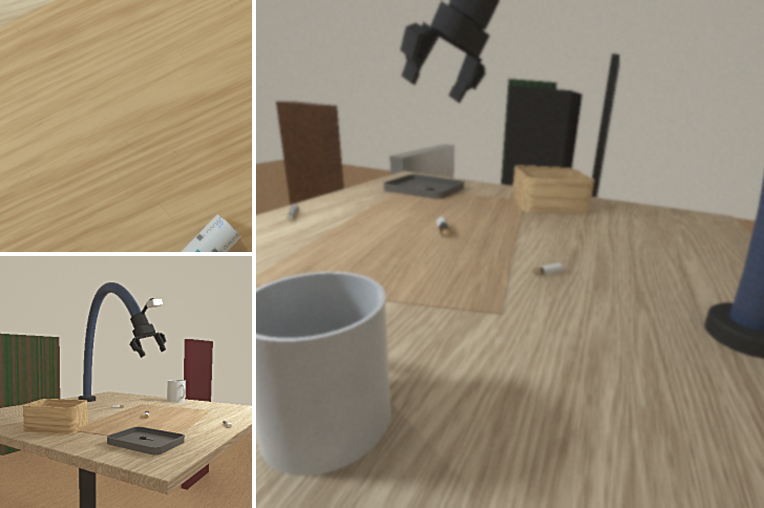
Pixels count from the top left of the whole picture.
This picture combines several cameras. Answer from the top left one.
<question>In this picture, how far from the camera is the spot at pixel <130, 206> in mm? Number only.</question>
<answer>406</answer>
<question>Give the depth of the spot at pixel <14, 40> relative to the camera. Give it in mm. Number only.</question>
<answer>426</answer>
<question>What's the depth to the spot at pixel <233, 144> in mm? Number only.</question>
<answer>408</answer>
